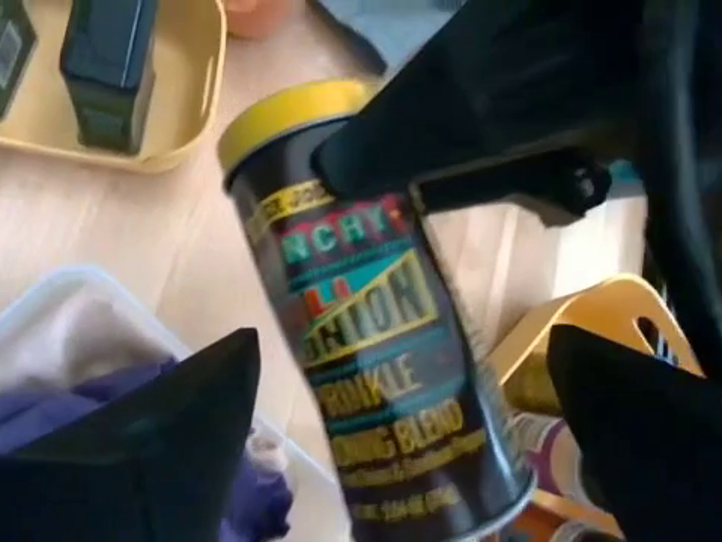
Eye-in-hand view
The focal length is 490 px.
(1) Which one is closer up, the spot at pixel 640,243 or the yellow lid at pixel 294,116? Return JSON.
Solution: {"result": "yellow lid at pixel 294,116"}
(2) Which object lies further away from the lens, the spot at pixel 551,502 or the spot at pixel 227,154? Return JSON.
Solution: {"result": "spot at pixel 551,502"}
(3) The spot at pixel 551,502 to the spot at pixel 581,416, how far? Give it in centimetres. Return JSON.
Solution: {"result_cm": 25.2}
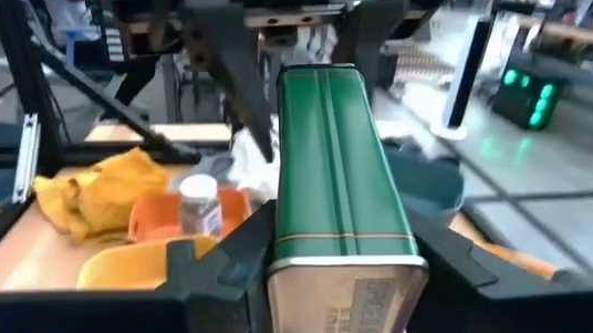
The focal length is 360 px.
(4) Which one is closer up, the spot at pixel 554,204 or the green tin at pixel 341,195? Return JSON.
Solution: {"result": "green tin at pixel 341,195"}
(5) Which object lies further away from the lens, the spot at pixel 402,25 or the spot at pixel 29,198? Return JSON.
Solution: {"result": "spot at pixel 29,198"}
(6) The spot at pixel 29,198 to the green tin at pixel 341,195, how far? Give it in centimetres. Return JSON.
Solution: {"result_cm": 66.8}
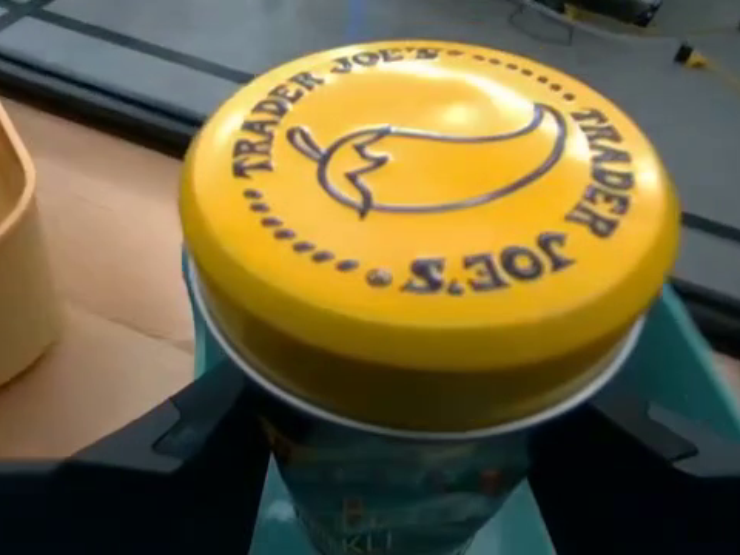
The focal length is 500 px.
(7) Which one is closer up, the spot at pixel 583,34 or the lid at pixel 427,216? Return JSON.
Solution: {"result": "lid at pixel 427,216"}
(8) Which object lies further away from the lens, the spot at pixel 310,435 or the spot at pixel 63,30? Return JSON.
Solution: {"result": "spot at pixel 63,30"}
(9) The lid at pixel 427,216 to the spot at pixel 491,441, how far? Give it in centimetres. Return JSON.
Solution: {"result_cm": 2.9}
